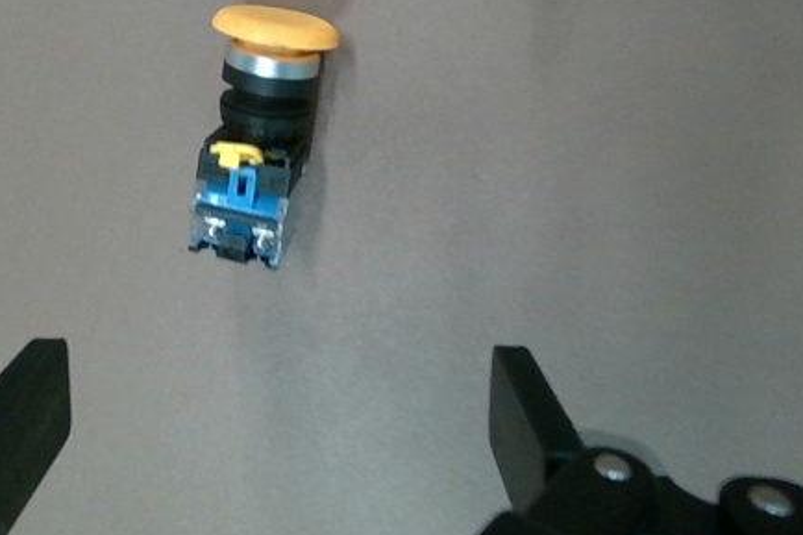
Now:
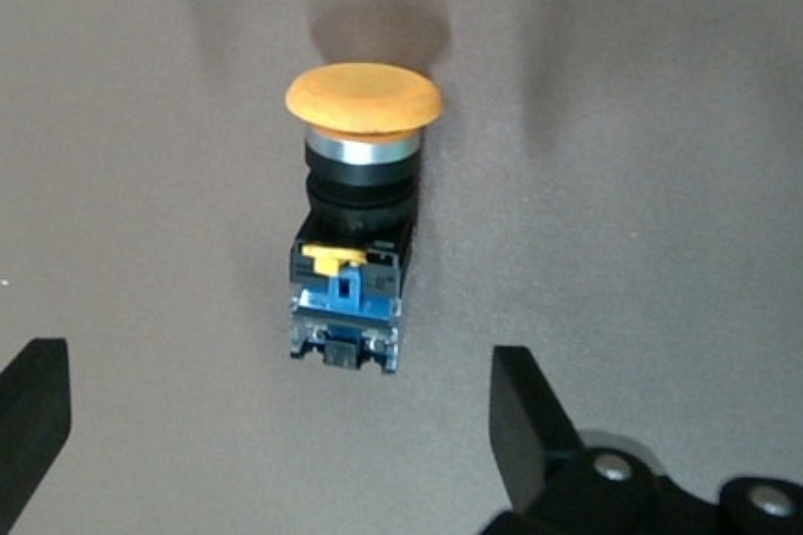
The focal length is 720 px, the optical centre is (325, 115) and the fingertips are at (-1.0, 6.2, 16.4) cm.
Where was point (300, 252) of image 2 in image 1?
[208, 151]
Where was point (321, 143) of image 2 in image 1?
[237, 58]
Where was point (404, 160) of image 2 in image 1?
[304, 80]
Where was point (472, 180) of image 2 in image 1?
[359, 118]
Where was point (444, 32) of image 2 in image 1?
out of view
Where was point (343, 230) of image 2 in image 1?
[246, 136]
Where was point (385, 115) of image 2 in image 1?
[293, 35]
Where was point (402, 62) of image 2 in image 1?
[310, 10]
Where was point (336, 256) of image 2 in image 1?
[238, 150]
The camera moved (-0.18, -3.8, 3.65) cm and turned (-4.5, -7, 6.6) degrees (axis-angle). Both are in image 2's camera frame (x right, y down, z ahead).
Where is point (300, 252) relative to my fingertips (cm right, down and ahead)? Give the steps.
Match in image 1: (208, 151)
Lens distortion: small
Without the rotation = (208, 151) rotated by (4.5, 7, -6.6) degrees = (299, 102)
Shift in y = 102 - 252 = -150 px
Pixels from centre = 102 - 115 = -13 px
Depth = (focal length · move down - pixels from centre · move ahead) / shift = (720 · (-3.8) - (-13) · 3.65) / (-150) = (-2736 - (-47.45)) / (-150) = -2688.55 / (-150) = 17.9 cm
Right of the camera = (x - centre x) · depth / focal length = (300 - 325) · 17.9 / 720 = -0.6 cm
Down from the camera = (y - centre y) · depth / focal length = (252 - 115) · 17.9 / 720 = 3.4 cm
From the fingertips = (right, down, depth) - fingertips = (-0.6, 3.4, 17.9) - (-1.0, 6.2, 16.4) = (0.4, -2.8, 1.5) cm
Is that point where the fingertips would close? no
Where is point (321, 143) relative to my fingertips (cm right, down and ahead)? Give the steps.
Match in image 1: (237, 58)
Lens distortion: small
Without the rotation = (237, 58) rotated by (4.5, 7, -6.6) degrees = (316, 7)
Shift in y = 7 - 143 = -136 px
Pixels from centre = 7 - 115 = -108 px
Depth = (focal length · move down - pixels from centre · move ahead) / shift = (720 · (-3.8) - (-108) · 3.65) / (-136) = (-2736 - (-394.2)) / (-136) = -2341.8 / (-136) = 17.2 cm
Right of the camera = (x - centre x) · depth / focal length = (321 - 325) · 17.2 / 720 = -0.1 cm
Down from the camera = (y - centre y) · depth / focal length = (143 - 115) · 17.2 / 720 = 0.7 cm
From the fingertips = (right, down, depth) - fingertips = (-0.1, 0.7, 17.2) - (-1.0, 6.2, 16.4) = (0.9, -5.5, 0.8) cm
Is that point where the fingertips would close? no
